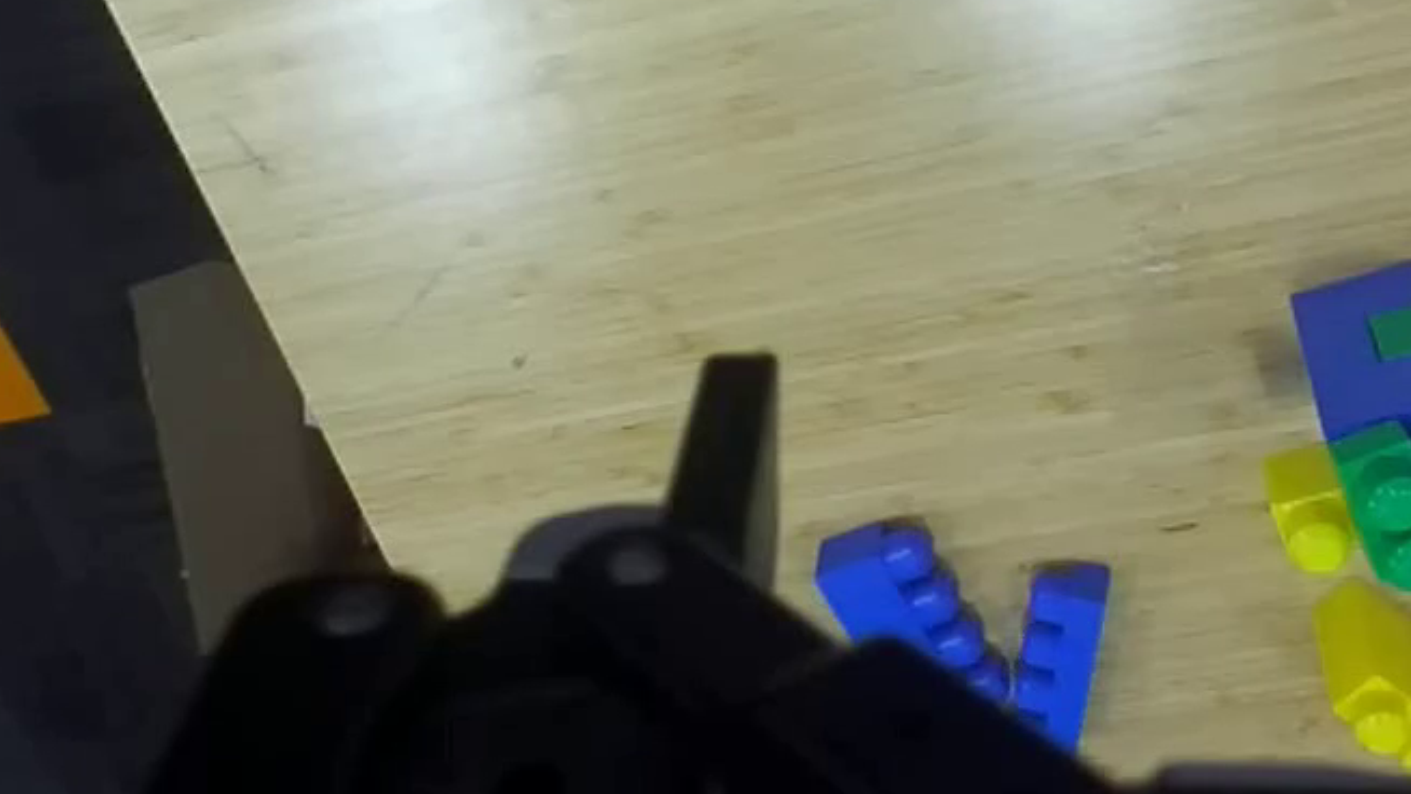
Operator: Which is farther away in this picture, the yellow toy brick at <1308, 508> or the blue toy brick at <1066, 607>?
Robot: The blue toy brick, by depth.
